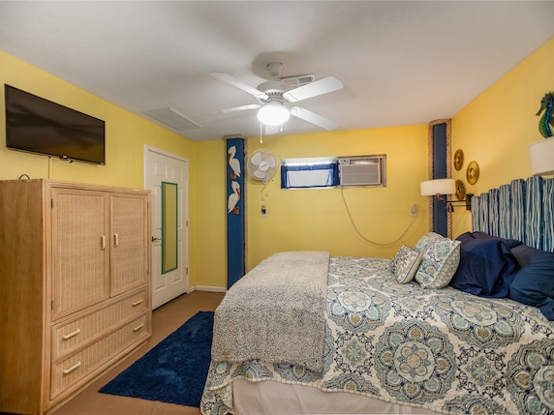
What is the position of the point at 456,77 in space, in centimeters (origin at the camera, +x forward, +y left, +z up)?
(218, -152, 110)

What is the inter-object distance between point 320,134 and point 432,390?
3073mm

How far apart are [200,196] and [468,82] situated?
3542 mm

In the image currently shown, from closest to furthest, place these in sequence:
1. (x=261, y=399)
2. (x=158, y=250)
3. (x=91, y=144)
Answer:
(x=261, y=399) → (x=91, y=144) → (x=158, y=250)

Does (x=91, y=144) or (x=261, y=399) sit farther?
(x=91, y=144)

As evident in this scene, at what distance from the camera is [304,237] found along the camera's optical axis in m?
3.76

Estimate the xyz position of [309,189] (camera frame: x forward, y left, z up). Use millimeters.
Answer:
(3739, -468, 267)

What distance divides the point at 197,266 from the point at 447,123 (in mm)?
4016

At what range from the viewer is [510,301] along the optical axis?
149cm

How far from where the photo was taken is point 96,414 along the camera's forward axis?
165 centimetres

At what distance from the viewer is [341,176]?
3615mm

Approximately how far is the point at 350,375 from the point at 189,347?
156 centimetres

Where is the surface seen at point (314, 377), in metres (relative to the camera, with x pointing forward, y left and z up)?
(1.48, -0.21, -0.97)

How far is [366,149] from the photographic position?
3.56 meters

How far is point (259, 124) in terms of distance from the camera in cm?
335

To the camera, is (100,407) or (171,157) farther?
(171,157)

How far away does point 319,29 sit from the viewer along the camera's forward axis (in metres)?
1.58

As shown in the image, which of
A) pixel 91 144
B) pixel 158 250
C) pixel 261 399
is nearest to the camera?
pixel 261 399

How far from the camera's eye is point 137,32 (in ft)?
5.24

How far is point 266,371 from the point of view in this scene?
1525 mm

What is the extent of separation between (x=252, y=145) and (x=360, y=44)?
7.82 feet

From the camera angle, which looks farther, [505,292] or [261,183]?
[261,183]

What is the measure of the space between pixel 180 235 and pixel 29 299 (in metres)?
2.21
